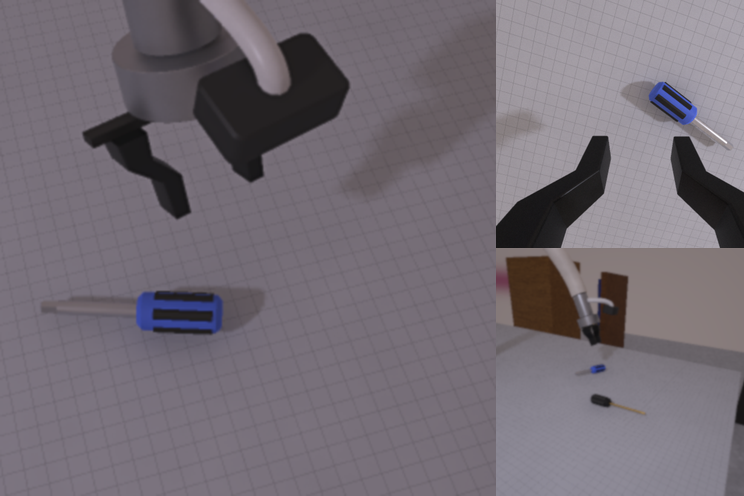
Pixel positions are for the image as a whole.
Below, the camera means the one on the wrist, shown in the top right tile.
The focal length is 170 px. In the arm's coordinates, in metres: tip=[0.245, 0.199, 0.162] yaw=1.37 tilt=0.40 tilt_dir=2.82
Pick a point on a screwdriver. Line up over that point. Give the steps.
Screwdriver: at (682, 110)
Spot straight below the gripper: (636, 118)
Error right in the picture ≈ 0.043 m
Error up in the picture ≈ 0.013 m
Picture right, in the arm's axes = (cos(yaw), sin(yaw)) = (cos(1.37), sin(1.37)) = (0.199, 0.980)
Picture up, in the arm's axes = (-sin(yaw), cos(yaw)) = (-0.980, 0.199)
Move = error right × picture right + error up × picture up = 0.043 × (0.199, 0.980) + 0.013 × (-0.980, 0.199) = (-0.004, 0.045) m
Target = tip + move = (0.245, 0.199) + (-0.004, 0.045) = (0.241, 0.244) m
Distance to move = √((-0.004)² + 0.045²) = 0.045 m
Lined up to begin with (within 0.02 m)? 0.045 ≥ 0.02, so no
